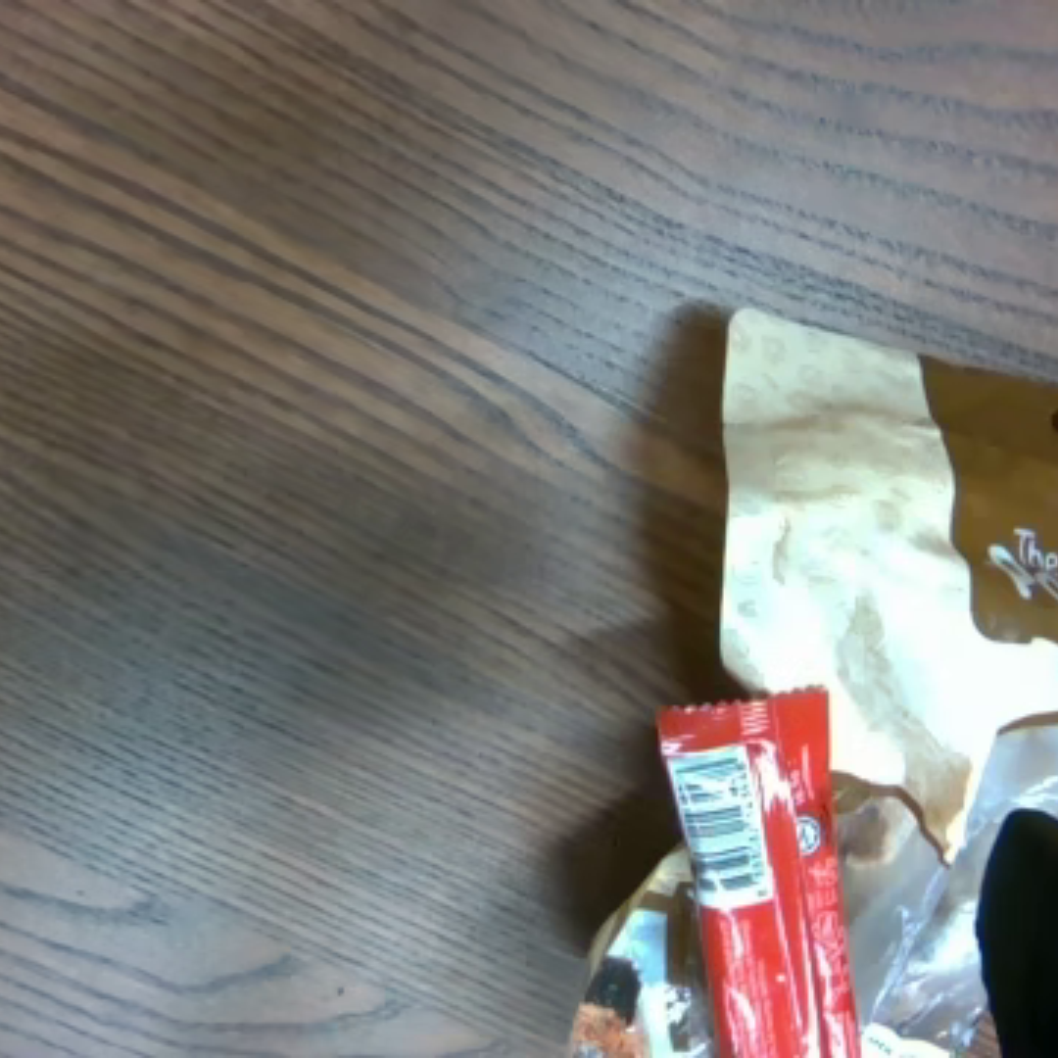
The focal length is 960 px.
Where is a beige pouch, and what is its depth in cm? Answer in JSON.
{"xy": [1015, 548], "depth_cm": 18.7}
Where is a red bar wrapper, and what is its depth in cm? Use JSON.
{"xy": [742, 747], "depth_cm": 18.8}
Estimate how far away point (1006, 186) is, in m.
0.209
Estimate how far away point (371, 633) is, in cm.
22.7
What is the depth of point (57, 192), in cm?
20.2
